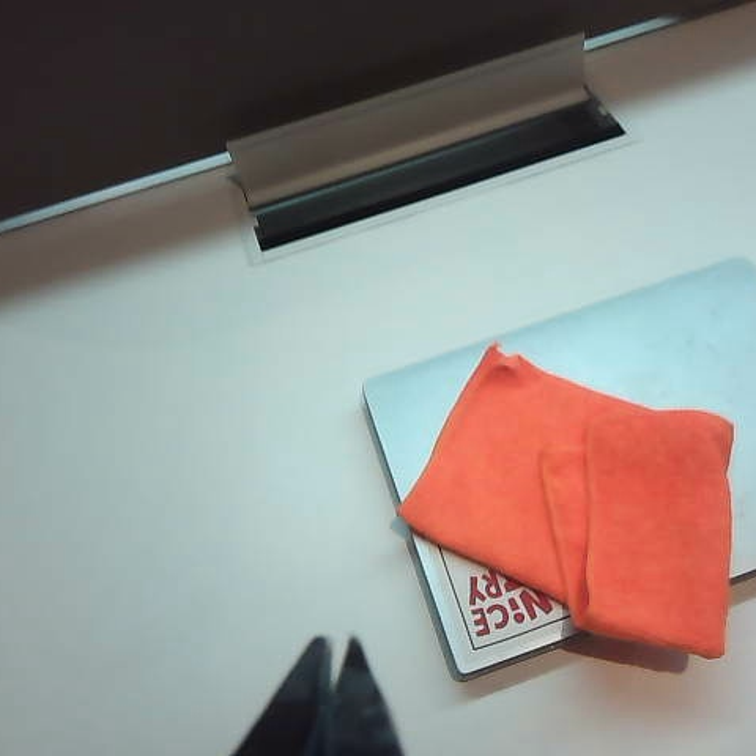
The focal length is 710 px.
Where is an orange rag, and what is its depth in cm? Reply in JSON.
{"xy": [583, 492], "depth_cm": 46.6}
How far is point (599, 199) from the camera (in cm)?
66.3
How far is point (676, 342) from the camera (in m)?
0.537
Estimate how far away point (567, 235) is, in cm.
64.1
